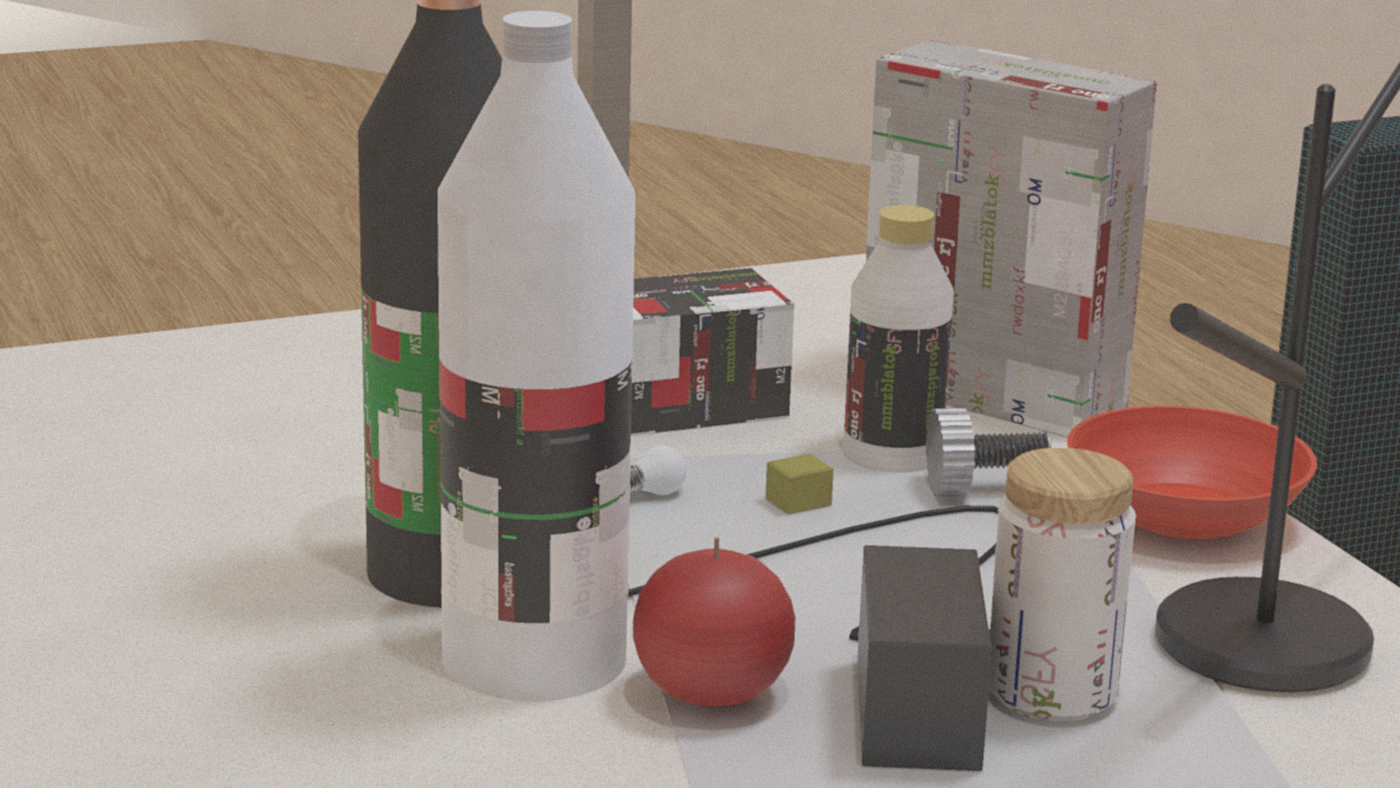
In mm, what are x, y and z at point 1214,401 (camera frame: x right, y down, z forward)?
(757, 11, 3914)

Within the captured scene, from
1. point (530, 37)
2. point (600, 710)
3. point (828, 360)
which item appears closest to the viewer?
point (530, 37)

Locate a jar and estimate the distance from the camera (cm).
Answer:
[1061, 583], 119.3 cm

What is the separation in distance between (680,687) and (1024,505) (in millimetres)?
175

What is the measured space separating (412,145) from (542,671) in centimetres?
25.1

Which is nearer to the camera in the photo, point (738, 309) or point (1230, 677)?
point (1230, 677)

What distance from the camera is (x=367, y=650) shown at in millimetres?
1275

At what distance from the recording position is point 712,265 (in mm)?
4438

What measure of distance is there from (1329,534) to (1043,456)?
1678 mm

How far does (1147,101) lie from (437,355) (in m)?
0.477

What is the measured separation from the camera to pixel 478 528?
1208mm

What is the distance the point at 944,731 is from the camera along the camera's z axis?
3.843 ft

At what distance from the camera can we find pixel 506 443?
1186mm

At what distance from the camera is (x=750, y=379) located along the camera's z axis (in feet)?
5.089

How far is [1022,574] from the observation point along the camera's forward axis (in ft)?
3.937

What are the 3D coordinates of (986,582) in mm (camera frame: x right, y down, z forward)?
(147, 96, 1362)

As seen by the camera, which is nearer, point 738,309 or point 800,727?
point 800,727

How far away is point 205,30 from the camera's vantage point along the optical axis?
578.1 cm

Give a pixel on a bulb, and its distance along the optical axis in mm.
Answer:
(658,471), 1440 mm
